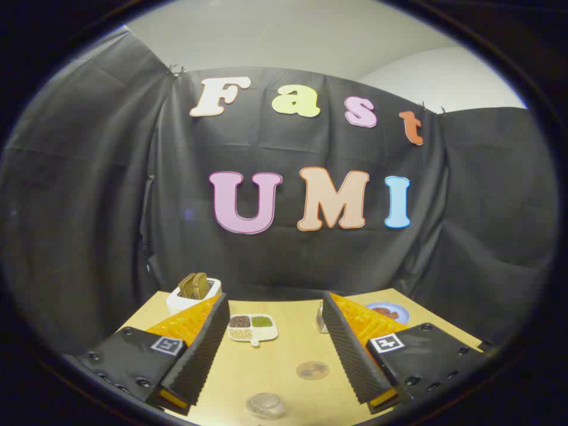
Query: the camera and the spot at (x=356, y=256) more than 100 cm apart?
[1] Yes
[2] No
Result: 2
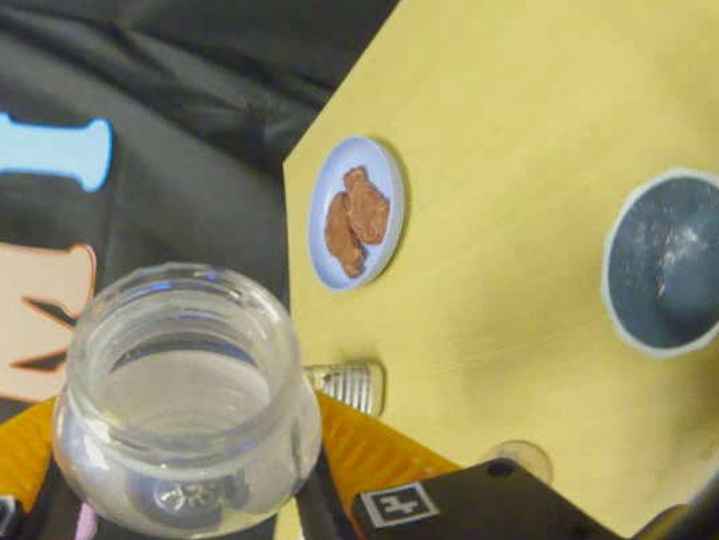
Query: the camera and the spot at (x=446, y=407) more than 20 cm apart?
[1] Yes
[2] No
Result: 1
